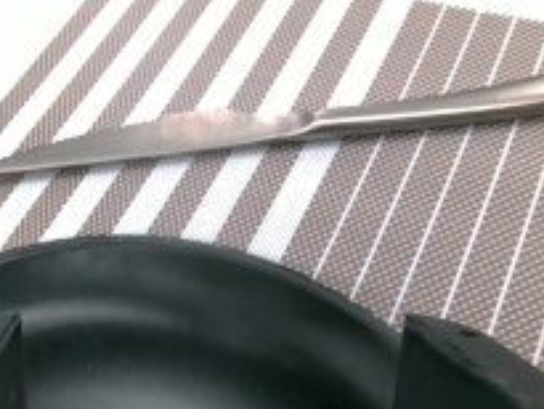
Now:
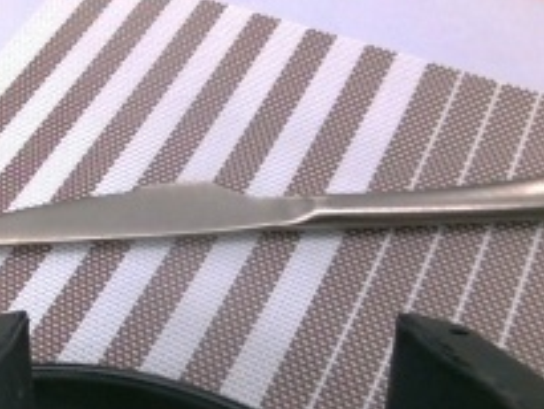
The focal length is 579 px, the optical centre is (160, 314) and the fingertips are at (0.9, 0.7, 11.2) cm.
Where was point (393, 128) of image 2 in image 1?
[384, 53]
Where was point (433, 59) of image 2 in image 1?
out of view
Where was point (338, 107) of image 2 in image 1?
[335, 41]
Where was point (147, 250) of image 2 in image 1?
[171, 166]
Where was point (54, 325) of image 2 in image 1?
[93, 229]
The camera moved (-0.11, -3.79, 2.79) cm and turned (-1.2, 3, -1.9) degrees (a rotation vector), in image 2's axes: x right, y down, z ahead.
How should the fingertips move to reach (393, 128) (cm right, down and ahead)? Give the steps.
Match in image 1: (384, 53)
Lens distortion: small
Corrected for the turn = (384, 53) rotated by (1.2, -3, 1.9) degrees = (360, 50)
Disparity in y = 50 - 128 = -78 px
Pixels from centre = 50 - 314 = -264 px
Depth = (focal length × move down - pixels from centre × move ahead) / disparity = (579 × (-3.79) - (-264) × 2.79) / (-78) = (-2194.41 - (-736.56)) / (-78) = -1457.85 / (-78) = 18.7 cm
Right of the camera = (x - centre x) × depth / focal length = (393 - 160) × 18.7 / 579 = 7.5 cm
Down from the camera = (y - centre y) × depth / focal length = (128 - 314) × 18.7 / 579 = -6.0 cm
From the fingertips = (right, down, depth) - fingertips = (7.5, -6.0, 18.7) - (0.9, 0.7, 11.2) = (6.6, -6.7, 7.5) cm
Is that point where the fingertips would close? no
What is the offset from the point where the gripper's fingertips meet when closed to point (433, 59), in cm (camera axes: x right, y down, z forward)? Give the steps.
Match in image 1: out of view, so can't triangulate
Depth ≈ 20.2 cm
Right of the camera = (x - centre x) × depth / focal length = (433 - 160) × 20.2 / 579 = 9.5 cm
Down from the camera = (y - centre y) × depth / focal length = (59 - 314) × 20.2 / 579 = -8.9 cm
From the fingertips = (right, down, depth) - fingertips = (9.5, -8.9, 20.2) - (0.9, 0.7, 11.2) = (8.6, -9.6, 9.0) cm
Is that point where the fingertips would close? no
